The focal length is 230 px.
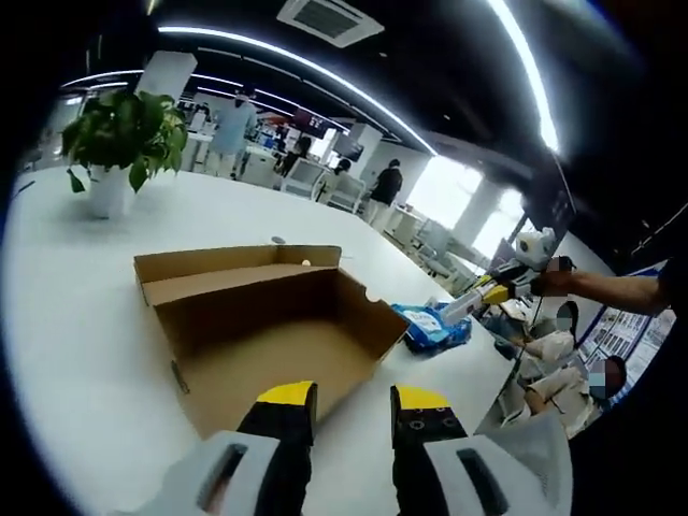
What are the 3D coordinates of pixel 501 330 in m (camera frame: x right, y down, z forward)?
(1.199, 0.413, 1.530)

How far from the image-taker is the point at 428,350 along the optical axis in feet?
1.473

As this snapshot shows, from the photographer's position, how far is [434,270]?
275.7 cm

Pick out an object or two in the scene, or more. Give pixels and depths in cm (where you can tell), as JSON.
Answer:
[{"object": "brown cardboard shoe box", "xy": [274, 323], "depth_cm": 31.5}, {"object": "white table", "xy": [75, 289]}, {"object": "potted green plant", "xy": [120, 138]}]

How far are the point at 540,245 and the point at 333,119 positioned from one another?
6487 millimetres

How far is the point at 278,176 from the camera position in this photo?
8.032 feet

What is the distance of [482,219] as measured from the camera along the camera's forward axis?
3863 mm

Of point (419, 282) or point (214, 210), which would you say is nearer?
point (214, 210)

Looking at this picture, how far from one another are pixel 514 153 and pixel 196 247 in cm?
428.1

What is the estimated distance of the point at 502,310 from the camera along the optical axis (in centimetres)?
83.2

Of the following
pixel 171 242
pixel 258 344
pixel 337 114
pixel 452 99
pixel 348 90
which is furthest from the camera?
pixel 337 114

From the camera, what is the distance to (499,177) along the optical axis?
11.562 feet

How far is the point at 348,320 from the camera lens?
1.223 feet

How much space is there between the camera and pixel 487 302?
343mm

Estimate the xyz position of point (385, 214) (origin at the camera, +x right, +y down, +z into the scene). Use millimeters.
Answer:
(509, -1055, 3542)

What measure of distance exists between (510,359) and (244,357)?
2.649 feet

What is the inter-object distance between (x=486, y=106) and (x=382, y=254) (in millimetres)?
3064

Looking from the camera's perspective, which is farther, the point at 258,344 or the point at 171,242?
the point at 171,242
